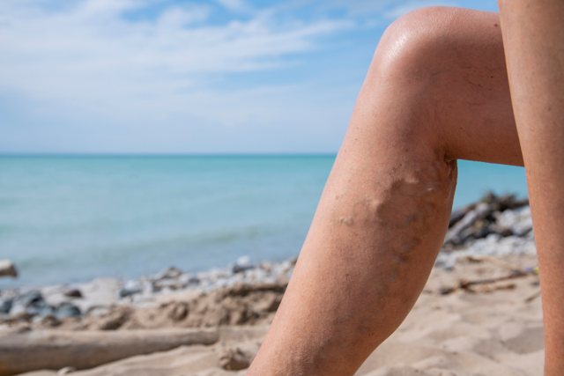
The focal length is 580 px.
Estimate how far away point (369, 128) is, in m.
0.71
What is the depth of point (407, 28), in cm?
72.1
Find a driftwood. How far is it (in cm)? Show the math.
Pixel: (486, 281)
Endpoints: (439, 291), (533, 271)
Size in pixels = √((533 - 439)² + (291 - 271)²) = 96 px
Actual size ≈ 28.0 cm
Depth = focal length · actual size / size in pixels = 580 · 28.0 / 96 = 169.2 cm
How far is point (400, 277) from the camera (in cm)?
69.5
